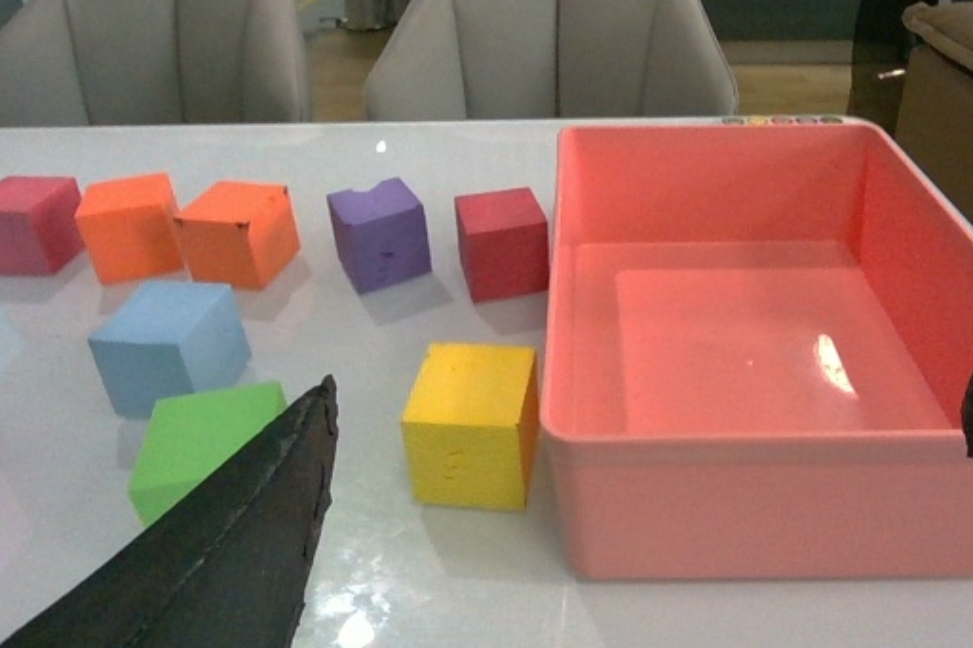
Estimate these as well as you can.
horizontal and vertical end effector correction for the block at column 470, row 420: 0.052 m left, then 0.202 m down
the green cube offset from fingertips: 0.185 m left, then 0.201 m down, then 0.191 m forward
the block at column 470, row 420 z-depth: 0.375 m
